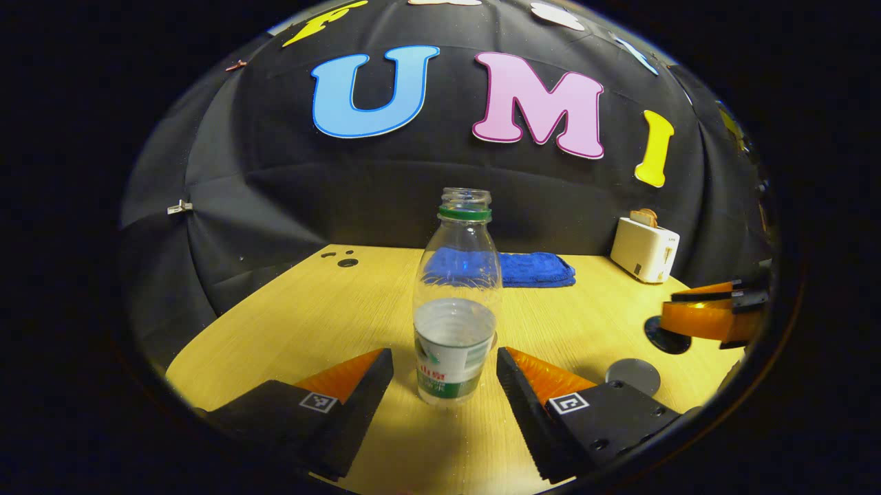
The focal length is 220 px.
> To pick up the bottle near (x=457, y=291), how wide is it across?
~5.8 centimetres.
> The bottle near (x=457, y=291) is how far from the camera?
~13.0 centimetres.
